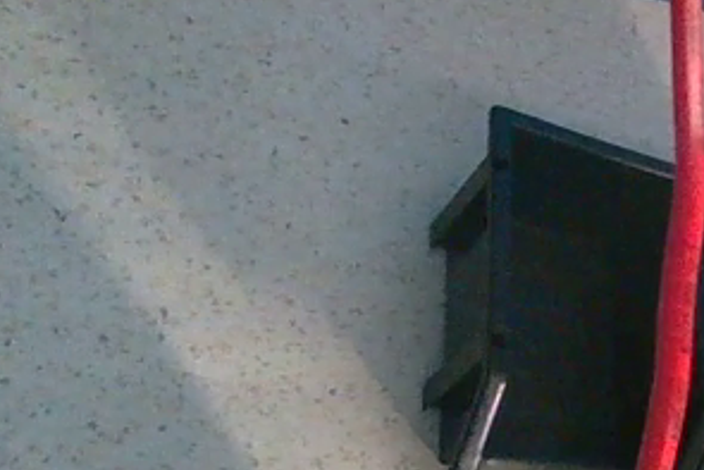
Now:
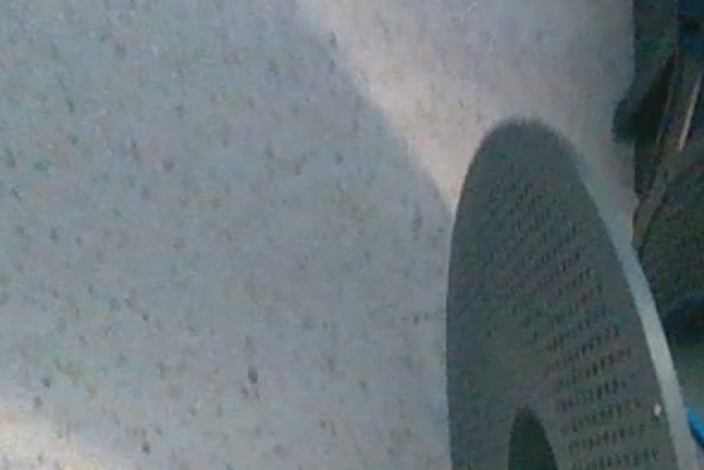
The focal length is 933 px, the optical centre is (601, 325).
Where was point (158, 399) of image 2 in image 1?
out of view
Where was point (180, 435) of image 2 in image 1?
out of view
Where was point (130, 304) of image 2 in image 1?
out of view
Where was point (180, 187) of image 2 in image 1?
out of view
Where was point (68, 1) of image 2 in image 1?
out of view
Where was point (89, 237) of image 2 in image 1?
out of view
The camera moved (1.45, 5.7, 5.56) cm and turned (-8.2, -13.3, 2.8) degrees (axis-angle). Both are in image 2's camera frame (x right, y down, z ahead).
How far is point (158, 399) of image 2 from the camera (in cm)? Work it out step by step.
Match in image 1: out of view, so can't triangulate
Depth ≈ 31.4 cm
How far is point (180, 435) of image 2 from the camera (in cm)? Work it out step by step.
Match in image 1: out of view, so can't triangulate
Depth ≈ 31.3 cm
